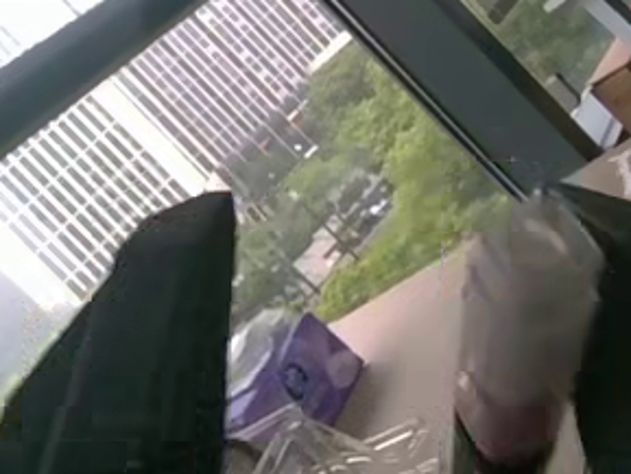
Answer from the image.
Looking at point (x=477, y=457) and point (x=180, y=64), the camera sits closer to point (x=477, y=457).
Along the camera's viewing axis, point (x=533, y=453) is 8.8 cm out.
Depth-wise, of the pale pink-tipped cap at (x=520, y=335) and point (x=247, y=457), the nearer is the pale pink-tipped cap at (x=520, y=335).
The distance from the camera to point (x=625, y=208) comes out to 8.6 cm.
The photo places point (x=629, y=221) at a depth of 8.3 cm.
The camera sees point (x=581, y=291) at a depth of 8.0 cm.
